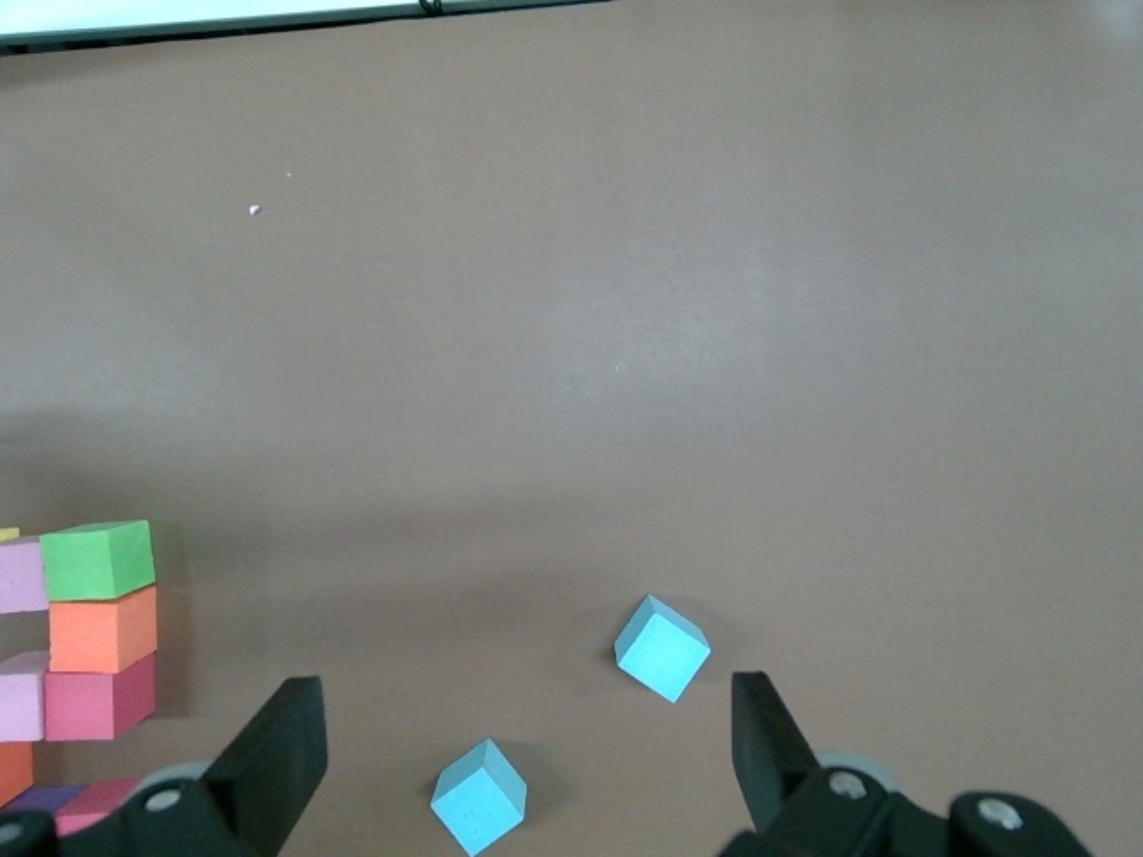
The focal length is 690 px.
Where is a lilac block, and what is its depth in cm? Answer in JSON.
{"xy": [22, 561], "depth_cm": 58.7}
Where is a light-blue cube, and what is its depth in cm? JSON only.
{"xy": [483, 793], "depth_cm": 60.5}
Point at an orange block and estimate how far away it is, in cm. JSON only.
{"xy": [97, 634], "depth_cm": 59.7}
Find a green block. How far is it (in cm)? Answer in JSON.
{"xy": [93, 561], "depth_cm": 59.1}
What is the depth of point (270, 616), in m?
0.656
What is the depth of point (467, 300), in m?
0.642
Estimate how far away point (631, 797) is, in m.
0.664
